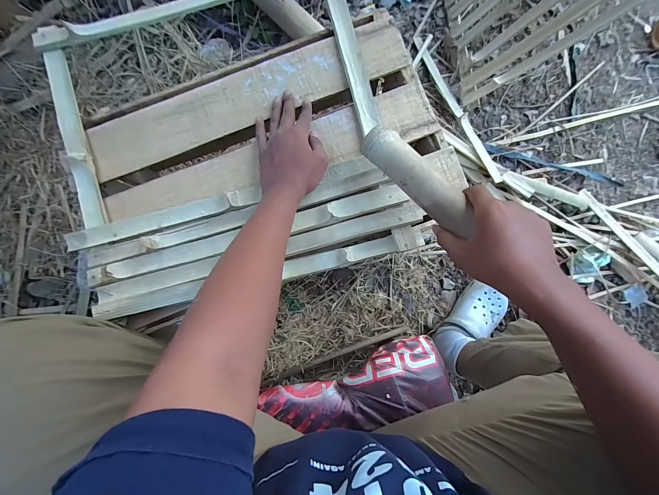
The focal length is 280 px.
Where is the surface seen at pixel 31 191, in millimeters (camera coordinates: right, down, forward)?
(-832, -155, 785)

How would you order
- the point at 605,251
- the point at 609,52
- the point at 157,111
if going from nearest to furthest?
the point at 157,111 < the point at 605,251 < the point at 609,52

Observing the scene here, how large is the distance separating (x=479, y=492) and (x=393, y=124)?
490mm

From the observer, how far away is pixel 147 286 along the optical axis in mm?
425

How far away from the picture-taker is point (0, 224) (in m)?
0.784

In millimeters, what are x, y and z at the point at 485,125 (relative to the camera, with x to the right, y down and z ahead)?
(443, -347, 798)

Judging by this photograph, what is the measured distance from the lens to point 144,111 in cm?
46.4

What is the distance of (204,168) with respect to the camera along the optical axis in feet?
1.492

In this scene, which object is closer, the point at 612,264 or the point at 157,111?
the point at 157,111

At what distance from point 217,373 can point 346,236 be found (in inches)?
10.20

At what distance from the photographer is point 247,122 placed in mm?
460

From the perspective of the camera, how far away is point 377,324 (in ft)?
2.529

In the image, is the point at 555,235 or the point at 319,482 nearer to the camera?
the point at 319,482

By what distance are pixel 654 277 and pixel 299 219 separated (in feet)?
2.988

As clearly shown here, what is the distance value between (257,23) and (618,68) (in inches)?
40.43

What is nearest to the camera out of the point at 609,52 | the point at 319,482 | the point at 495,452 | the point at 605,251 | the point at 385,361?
the point at 319,482

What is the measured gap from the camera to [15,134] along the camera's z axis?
2.593 feet

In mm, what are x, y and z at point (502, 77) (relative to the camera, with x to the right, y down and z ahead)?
(421, -412, 684)

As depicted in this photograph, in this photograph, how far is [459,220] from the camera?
327mm

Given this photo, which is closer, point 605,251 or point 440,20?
point 605,251

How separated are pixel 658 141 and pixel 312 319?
1.064 metres

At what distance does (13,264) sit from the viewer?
30.73 inches

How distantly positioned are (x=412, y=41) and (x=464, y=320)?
2.602 feet
